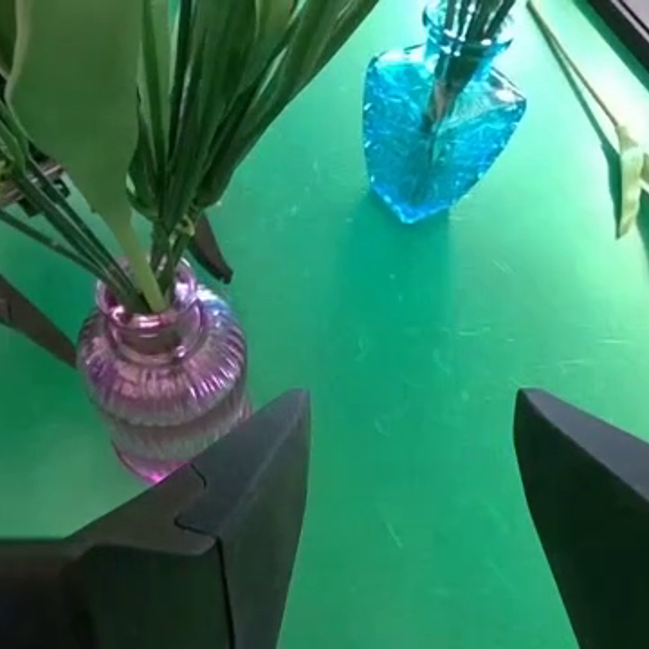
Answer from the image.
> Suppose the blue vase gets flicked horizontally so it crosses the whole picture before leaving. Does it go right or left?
Left
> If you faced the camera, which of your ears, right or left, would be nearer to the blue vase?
Left
